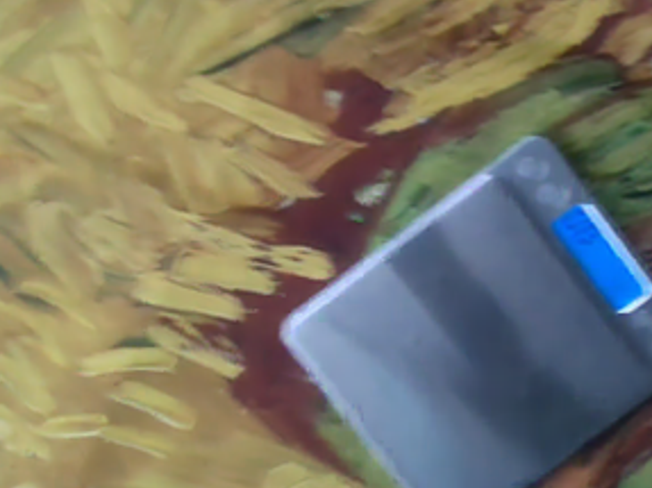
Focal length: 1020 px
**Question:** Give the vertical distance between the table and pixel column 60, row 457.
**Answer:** Its height is 0 mm.

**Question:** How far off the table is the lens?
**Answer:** It's 394 mm up.

